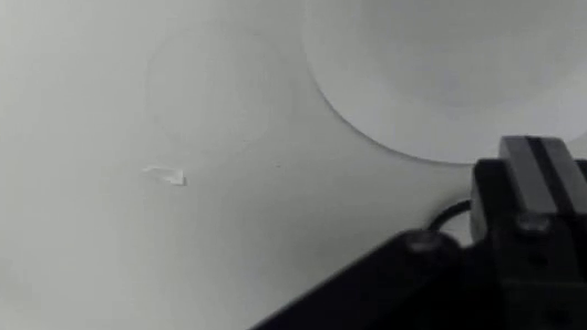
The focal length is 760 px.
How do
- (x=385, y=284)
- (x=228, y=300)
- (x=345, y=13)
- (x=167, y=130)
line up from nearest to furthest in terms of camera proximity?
(x=385, y=284) → (x=345, y=13) → (x=167, y=130) → (x=228, y=300)

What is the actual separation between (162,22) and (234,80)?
50mm

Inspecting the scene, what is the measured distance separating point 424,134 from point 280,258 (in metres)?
0.154

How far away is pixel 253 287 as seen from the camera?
0.550m

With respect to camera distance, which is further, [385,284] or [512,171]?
[512,171]

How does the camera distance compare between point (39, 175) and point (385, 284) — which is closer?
point (385, 284)

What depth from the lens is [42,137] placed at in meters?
0.449

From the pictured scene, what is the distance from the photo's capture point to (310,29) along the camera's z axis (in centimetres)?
37.3

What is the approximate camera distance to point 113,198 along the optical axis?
484 millimetres

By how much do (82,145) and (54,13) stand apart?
92mm

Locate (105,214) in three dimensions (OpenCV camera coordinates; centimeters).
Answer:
(-11.5, 3.0, 49.5)

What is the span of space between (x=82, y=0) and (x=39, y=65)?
0.169 ft

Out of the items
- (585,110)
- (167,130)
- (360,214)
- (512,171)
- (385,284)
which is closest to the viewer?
(385,284)

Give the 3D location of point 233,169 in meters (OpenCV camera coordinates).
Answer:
(-0.035, 0.002, 0.463)

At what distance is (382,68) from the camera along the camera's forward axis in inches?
15.54

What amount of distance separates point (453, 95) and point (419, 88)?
2.1 cm

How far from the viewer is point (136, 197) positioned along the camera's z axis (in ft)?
1.588

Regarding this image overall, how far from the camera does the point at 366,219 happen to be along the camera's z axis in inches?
19.49

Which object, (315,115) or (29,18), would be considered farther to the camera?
(315,115)

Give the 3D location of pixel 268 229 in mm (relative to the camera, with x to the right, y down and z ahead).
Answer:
(-15, 41, 505)

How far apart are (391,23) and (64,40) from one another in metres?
0.166

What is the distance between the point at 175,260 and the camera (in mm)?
530

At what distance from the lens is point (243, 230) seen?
50.5cm
